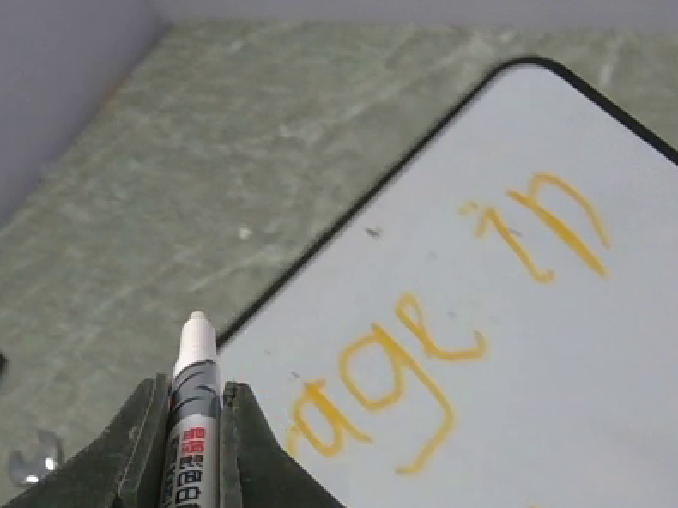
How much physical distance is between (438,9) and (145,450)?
0.678 metres

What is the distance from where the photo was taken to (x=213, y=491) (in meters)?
0.105

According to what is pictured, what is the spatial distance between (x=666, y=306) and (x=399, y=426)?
0.128 m

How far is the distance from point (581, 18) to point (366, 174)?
0.697 ft

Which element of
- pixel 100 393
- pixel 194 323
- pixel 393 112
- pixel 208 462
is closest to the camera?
pixel 208 462

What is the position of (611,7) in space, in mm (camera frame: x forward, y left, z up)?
(631, -209, 191)

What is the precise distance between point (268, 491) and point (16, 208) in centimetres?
86.2

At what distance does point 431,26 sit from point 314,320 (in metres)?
0.476

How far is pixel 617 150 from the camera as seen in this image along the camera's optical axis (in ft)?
1.208

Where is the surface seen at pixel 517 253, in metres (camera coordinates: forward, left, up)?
(0.351, -0.078, 0.000)

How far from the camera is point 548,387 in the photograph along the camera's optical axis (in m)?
0.334

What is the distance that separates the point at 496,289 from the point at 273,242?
31.2cm

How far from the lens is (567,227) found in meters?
0.356

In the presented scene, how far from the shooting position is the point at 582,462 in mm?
325

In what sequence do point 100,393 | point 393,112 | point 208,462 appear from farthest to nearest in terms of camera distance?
point 393,112, point 100,393, point 208,462

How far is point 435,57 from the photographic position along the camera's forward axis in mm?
705

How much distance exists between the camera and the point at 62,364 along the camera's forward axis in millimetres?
630

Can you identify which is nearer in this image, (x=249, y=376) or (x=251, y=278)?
(x=249, y=376)

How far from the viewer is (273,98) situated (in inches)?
29.84

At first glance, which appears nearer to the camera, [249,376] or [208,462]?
[208,462]

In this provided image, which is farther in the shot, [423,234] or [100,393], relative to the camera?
[100,393]

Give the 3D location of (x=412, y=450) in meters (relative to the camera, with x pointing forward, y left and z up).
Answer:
(0.323, -0.031, -0.084)

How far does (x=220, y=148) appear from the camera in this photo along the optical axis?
0.741 meters
